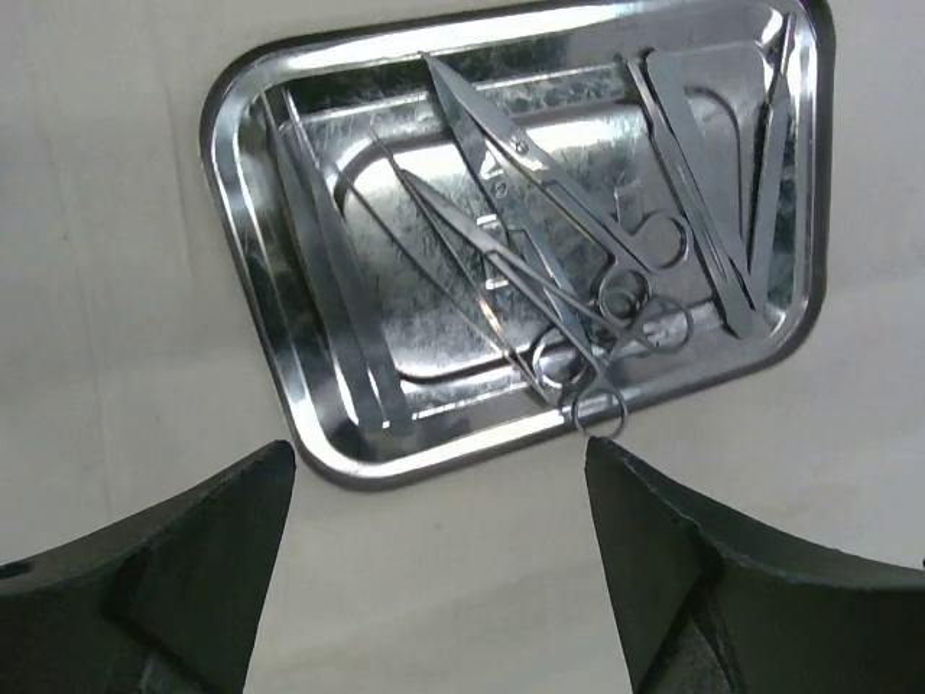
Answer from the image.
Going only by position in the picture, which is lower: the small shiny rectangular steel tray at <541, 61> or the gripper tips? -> The gripper tips
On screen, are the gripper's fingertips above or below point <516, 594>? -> Above
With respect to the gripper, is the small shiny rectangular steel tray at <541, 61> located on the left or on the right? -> Right
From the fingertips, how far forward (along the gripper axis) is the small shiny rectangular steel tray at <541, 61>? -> ~135 mm
